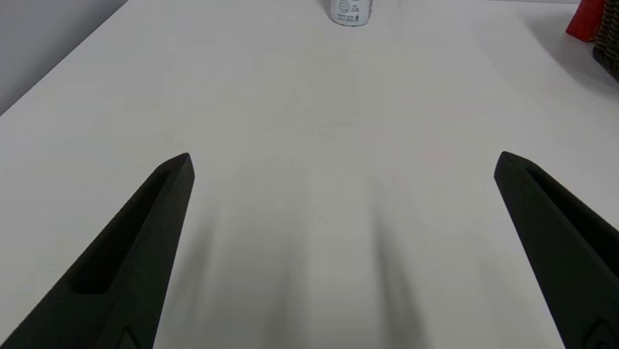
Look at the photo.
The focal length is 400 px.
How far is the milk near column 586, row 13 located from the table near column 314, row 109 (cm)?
My estimate is 36.3 centimeters.
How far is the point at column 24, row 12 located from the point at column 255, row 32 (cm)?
My estimate is 21.6 centimeters.
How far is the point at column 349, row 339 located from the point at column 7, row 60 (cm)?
My estimate is 34.9 centimeters.
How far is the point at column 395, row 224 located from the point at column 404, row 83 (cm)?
My estimate is 18.4 centimeters.
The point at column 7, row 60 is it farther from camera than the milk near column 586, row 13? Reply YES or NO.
NO
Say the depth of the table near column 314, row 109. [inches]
13.4 inches.
